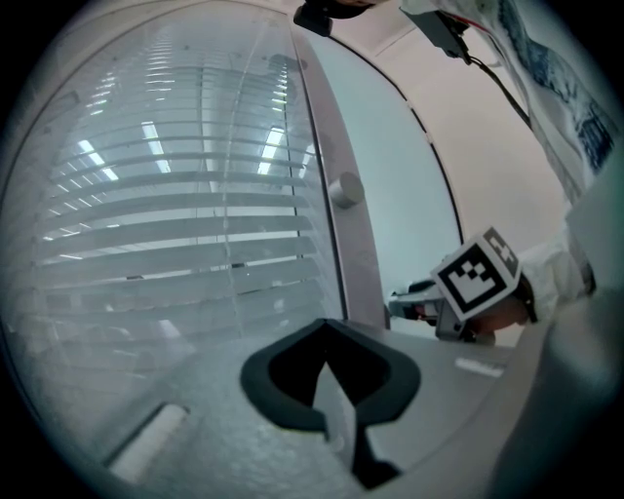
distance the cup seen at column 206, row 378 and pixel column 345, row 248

can't see any cup

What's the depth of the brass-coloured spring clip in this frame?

brass-coloured spring clip not found

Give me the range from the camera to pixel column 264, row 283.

111 mm

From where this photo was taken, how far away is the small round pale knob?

120 mm

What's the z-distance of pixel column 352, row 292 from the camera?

125 mm

